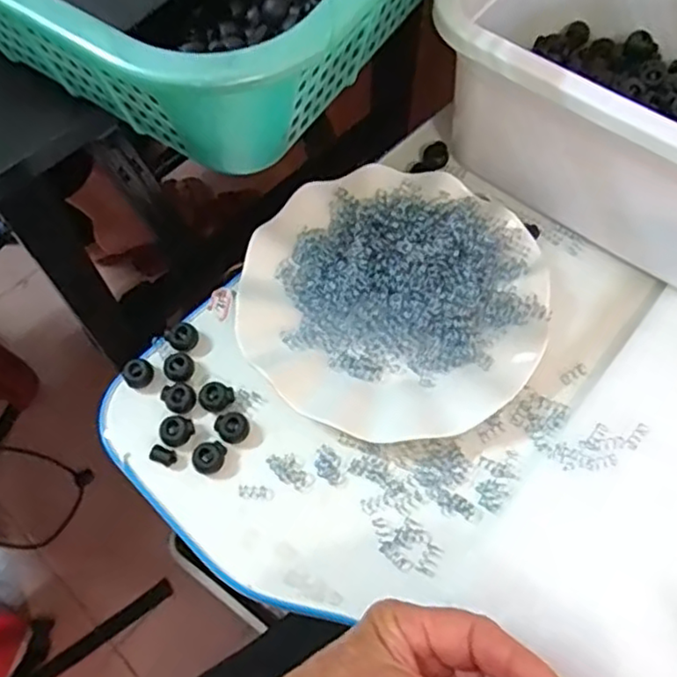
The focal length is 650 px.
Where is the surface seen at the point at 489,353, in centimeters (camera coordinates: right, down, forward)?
(9.0, 0.9, 38.5)

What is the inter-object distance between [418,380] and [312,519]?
10.1 centimetres

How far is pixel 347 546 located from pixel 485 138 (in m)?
0.27

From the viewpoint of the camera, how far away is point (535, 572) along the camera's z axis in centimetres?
33.9

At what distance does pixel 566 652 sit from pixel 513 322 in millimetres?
180

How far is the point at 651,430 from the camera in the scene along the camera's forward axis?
368 millimetres

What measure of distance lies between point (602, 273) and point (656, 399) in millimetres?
93

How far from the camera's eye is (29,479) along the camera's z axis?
1.04 m

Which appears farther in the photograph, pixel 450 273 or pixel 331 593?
pixel 450 273

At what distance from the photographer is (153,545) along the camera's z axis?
38.14 inches

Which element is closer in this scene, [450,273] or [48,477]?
[450,273]

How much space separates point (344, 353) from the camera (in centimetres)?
39.5

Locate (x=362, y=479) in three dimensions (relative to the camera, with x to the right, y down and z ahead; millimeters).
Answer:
(14, 80, 366)

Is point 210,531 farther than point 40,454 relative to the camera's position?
No

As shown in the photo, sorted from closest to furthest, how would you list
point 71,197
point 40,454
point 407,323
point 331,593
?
point 331,593
point 407,323
point 71,197
point 40,454

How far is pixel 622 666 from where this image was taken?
0.32m

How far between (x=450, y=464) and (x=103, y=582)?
77.5 centimetres

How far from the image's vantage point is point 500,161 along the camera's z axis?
43.3 centimetres

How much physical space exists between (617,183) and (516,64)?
100 mm

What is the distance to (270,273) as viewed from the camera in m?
0.41

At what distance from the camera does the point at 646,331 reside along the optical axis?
402 millimetres

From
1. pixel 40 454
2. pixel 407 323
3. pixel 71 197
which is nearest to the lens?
pixel 407 323

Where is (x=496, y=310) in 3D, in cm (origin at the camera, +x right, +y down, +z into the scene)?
(9.6, -1.7, 39.4)
